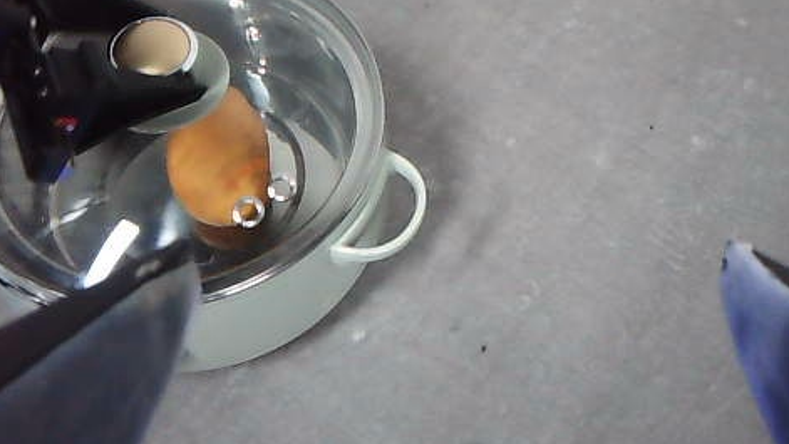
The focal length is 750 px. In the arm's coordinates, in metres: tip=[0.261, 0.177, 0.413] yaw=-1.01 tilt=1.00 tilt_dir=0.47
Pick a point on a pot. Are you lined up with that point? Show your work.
Pot: at (288, 299)
Going straight down, the gripper lands: below the picture
Offset right in the picture ~ -0.051 m
Offset up in the picture ~ 0.107 m
Picture right, in the arm's axes = (cos(yaw), sin(yaw)) = (cos(-1.01), sin(-1.01)) = (0.532, -0.847)
Picture up, in the arm's axes = (-sin(yaw), cos(yaw)) = (0.847, 0.532)
Move = offset right * picture right + offset up * picture up = -0.051 * (0.532, -0.847) + 0.107 * (0.847, 0.532) = (0.063, 0.100) m
Goal = tip + move = (0.261, 0.177) + (0.063, 0.100) = (0.324, 0.277) m
Distance to move = sqrt(0.063**2 + 0.100**2) = 0.118 m
Lined up (within 0.02 m)? 0.118 >= 0.02, so no
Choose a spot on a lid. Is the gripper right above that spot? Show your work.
Lid: at (307, 59)
Going straight down, the gripper lands: below the picture
Offset right in the picture ~ -0.060 m
Offset up in the picture ~ 0.265 m
Picture right, in the arm's axes = (cos(yaw), sin(yaw)) = (cos(-1.01), sin(-1.01)) = (0.532, -0.847)
Picture up, in the arm's axes = (-sin(yaw), cos(yaw)) = (0.847, 0.532)
Move = offset right * picture right + offset up * picture up = -0.060 * (0.532, -0.847) + 0.265 * (0.847, 0.532) = (0.193, 0.192) m
Goal = tip + move = (0.261, 0.177) + (0.193, 0.192) = (0.454, 0.369) m
Distance to move = sqrt(0.193**2 + 0.192**2) = 0.272 m
Lined up (within 0.02 m)? 0.272 >= 0.02, so no
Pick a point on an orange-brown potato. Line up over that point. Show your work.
Orange-brown potato: at (215, 161)
Going straight down, the gripper lands: below the picture
Offset right in the picture ~ -0.105 m
Offset up in the picture ~ 0.183 m
Picture right, in the arm's axes = (cos(yaw), sin(yaw)) = (cos(-1.01), sin(-1.01)) = (0.532, -0.847)
Picture up, in the arm's axes = (-sin(yaw), cos(yaw)) = (0.847, 0.532)
Move = offset right * picture right + offset up * picture up = -0.105 * (0.532, -0.847) + 0.183 * (0.847, 0.532) = (0.099, 0.186) m
Goal = tip + move = (0.261, 0.177) + (0.099, 0.186) = (0.360, 0.363) m
Distance to move = sqrt(0.099**2 + 0.186**2) = 0.211 m
Lined up before the move (within 0.02 m)? 0.211 >= 0.02, so no
